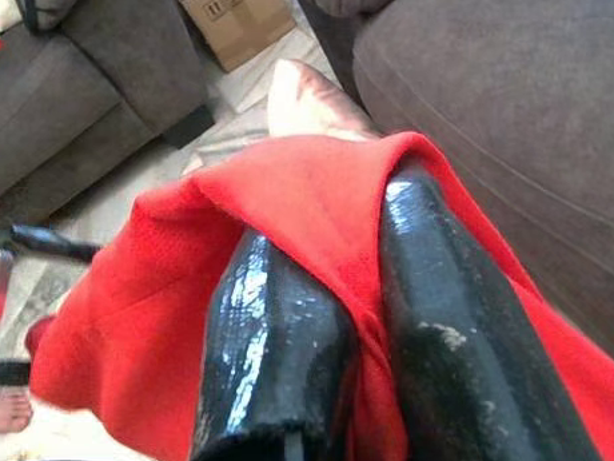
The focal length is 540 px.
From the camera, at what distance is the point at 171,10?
1.120 m

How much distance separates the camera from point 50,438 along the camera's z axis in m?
1.026

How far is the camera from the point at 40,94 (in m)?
1.078

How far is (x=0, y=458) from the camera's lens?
1.054 metres

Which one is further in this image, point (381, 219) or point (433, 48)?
point (433, 48)

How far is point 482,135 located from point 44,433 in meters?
0.988

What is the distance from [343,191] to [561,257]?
0.450 meters

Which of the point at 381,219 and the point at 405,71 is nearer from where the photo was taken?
the point at 381,219

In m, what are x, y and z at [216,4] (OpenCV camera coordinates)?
(-0.231, -0.580, 1.340)

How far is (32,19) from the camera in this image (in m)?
1.003

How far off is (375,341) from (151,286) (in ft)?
0.215

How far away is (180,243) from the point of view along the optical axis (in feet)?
0.331

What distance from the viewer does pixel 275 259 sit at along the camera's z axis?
6.1 centimetres

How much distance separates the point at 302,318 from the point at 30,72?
1.199 metres

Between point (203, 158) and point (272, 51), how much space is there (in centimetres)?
38.0

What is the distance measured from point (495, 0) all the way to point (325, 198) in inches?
20.52

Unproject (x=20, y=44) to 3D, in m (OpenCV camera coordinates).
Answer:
(-0.591, -0.383, 1.063)

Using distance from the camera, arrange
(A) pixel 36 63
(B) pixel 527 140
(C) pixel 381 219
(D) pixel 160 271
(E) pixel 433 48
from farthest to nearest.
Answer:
1. (A) pixel 36 63
2. (E) pixel 433 48
3. (B) pixel 527 140
4. (D) pixel 160 271
5. (C) pixel 381 219

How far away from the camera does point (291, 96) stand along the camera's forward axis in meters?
0.784

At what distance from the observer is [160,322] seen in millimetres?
120

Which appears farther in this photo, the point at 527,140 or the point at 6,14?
the point at 6,14

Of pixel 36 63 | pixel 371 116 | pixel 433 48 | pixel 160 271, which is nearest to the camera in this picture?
pixel 160 271

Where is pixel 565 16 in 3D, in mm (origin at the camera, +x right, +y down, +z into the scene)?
(219, -182, 455)
